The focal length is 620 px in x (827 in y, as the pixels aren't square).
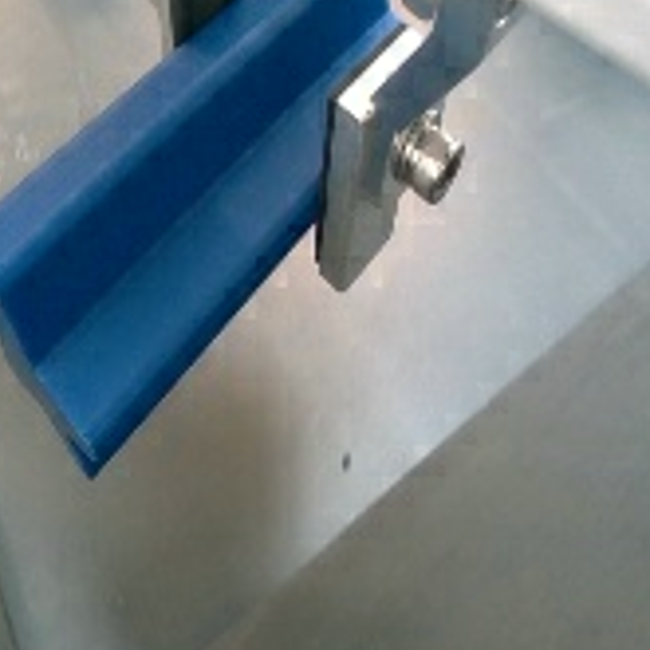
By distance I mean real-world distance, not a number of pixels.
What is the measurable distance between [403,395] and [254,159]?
4.70 inches

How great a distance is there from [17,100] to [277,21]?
18.9 cm

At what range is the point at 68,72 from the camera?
10.55 inches

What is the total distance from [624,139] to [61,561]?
273mm

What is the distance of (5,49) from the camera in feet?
0.88

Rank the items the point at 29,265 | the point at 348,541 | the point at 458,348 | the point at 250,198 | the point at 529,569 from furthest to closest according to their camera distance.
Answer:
the point at 458,348 → the point at 348,541 → the point at 529,569 → the point at 250,198 → the point at 29,265

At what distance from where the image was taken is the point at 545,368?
0.727ft

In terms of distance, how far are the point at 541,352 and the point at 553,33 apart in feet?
0.50

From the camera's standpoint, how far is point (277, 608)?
0.17 meters

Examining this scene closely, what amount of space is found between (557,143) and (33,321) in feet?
0.83

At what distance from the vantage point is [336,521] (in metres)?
0.20

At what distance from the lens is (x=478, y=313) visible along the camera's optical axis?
24.4 centimetres

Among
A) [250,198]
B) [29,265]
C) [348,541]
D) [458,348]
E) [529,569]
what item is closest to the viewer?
[29,265]

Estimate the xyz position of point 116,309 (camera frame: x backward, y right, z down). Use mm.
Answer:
(-103, -36, -2)

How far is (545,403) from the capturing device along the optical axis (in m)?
0.20

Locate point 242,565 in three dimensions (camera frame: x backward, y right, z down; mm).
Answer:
(-190, -26, 55)

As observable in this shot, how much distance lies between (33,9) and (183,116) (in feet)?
0.76

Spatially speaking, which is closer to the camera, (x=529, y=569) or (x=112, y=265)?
(x=112, y=265)

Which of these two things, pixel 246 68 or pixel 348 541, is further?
pixel 348 541

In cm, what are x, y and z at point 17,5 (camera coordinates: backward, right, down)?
(-28.2, -15.2, -11.9)

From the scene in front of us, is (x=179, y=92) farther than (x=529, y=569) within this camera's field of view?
No

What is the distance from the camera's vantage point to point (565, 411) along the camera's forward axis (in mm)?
195

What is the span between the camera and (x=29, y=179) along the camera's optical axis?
3.95 inches
